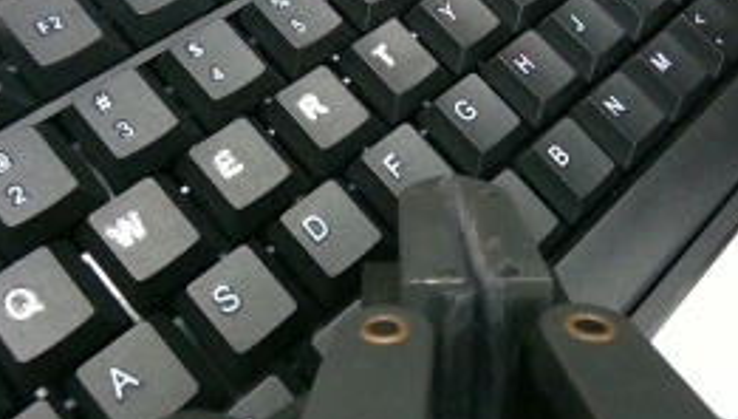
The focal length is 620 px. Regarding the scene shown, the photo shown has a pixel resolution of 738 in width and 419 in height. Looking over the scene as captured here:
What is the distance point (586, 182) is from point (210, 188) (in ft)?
0.233

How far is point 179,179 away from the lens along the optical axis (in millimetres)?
110

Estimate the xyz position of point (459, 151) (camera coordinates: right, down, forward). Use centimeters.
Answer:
(1.7, -1.1, 11.7)

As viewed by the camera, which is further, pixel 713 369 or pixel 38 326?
pixel 713 369

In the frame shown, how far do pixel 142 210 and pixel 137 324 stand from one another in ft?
0.059

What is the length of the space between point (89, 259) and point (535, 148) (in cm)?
8.2

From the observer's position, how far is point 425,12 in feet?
0.412

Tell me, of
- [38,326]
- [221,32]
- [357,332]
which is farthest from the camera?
[221,32]

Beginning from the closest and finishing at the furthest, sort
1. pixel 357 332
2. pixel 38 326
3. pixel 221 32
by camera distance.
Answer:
pixel 357 332
pixel 38 326
pixel 221 32

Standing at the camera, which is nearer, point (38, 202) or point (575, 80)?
point (38, 202)

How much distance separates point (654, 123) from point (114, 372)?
0.112m

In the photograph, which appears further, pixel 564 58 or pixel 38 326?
pixel 564 58

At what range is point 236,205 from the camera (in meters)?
0.104

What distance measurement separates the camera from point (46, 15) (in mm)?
110

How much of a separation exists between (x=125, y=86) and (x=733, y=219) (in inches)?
4.89

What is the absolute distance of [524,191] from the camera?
116 millimetres

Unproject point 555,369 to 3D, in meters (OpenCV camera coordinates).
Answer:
(0.020, 0.017, 0.064)

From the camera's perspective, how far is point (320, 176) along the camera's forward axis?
11.2 cm

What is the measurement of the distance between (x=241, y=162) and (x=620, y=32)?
8.8cm

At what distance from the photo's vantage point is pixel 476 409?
78 millimetres

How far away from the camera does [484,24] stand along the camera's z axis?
12.7cm

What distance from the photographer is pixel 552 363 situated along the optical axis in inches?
2.58

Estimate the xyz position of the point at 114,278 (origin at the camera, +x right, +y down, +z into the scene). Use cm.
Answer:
(-4.0, 1.1, 9.9)
